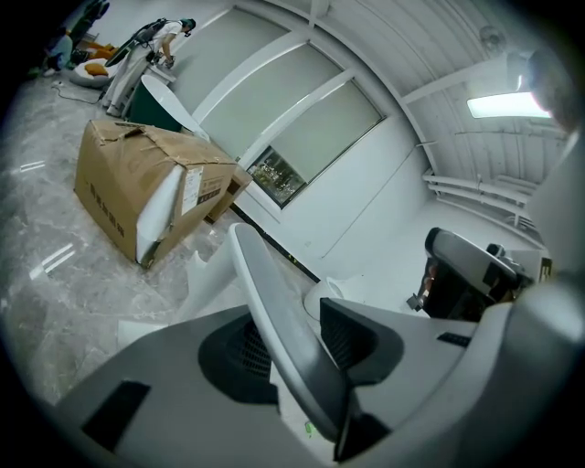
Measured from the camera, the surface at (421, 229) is 1.65m away.
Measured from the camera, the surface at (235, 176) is 1.04m away.
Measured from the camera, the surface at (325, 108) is 1.41m away.
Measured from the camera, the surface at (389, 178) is 1.67m away.
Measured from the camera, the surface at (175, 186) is 0.36m away.
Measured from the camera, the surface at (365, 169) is 1.63m away.
